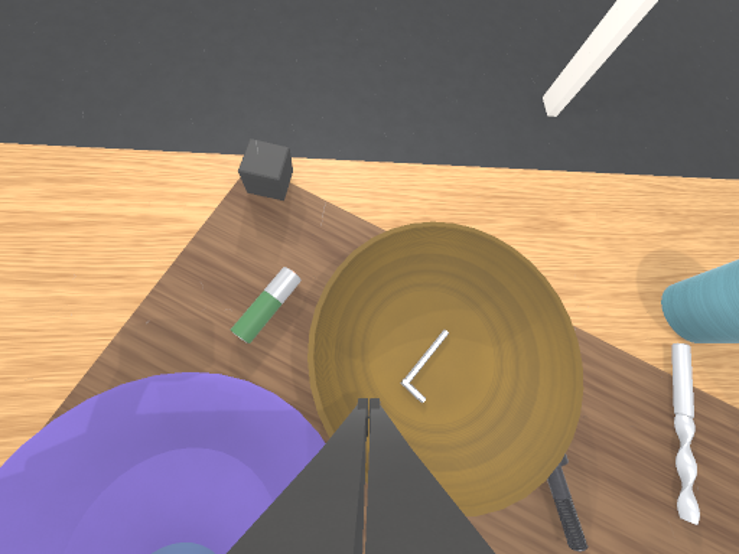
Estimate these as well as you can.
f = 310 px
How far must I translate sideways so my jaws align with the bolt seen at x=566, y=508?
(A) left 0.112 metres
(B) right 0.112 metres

B

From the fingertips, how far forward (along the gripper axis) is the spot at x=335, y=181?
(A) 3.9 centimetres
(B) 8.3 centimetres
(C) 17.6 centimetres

B

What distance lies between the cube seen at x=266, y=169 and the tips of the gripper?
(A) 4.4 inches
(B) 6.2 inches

B

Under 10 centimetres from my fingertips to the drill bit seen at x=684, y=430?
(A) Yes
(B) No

B

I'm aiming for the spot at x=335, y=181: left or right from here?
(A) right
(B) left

B

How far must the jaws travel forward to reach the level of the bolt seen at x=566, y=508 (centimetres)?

2.1 centimetres

